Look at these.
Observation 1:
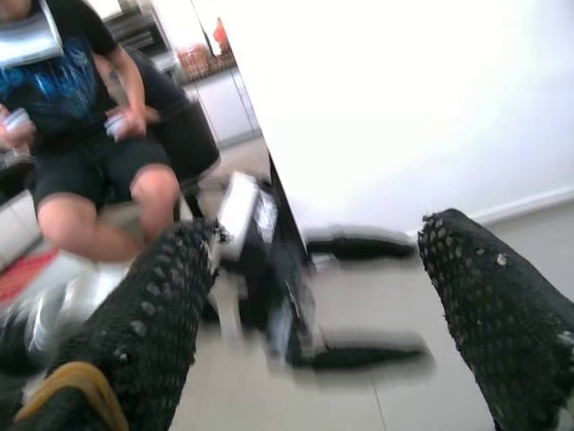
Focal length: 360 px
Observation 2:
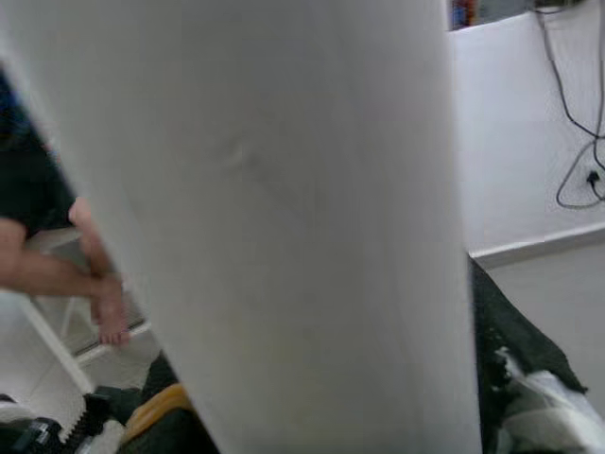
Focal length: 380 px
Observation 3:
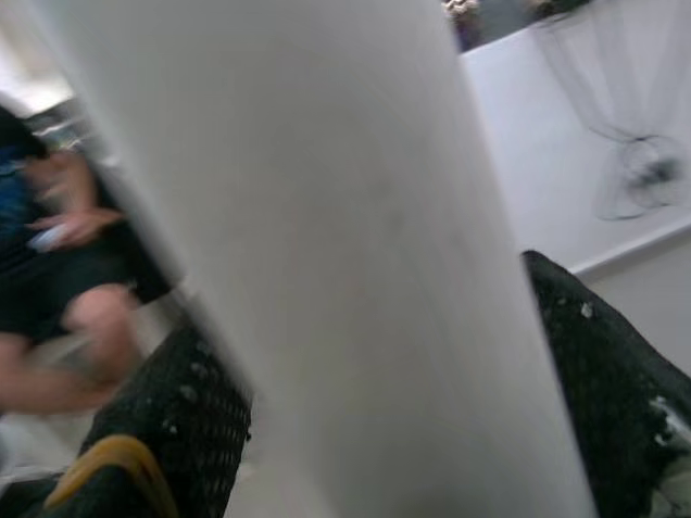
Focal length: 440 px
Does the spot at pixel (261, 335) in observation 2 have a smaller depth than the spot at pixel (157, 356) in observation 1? yes
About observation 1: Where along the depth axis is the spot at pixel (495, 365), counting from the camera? about 7 cm
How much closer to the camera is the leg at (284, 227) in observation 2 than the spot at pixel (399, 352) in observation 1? 12 cm
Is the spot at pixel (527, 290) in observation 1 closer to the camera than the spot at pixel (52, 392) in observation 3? yes
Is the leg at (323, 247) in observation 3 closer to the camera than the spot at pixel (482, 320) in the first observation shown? yes
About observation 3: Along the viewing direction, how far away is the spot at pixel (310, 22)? about 5 cm
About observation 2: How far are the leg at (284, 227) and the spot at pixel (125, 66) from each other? about 3 cm
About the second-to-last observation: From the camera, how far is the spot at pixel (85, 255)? about 91 cm
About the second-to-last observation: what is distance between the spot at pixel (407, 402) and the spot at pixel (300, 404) about 2 cm
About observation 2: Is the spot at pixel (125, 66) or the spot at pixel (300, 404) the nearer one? the spot at pixel (125, 66)
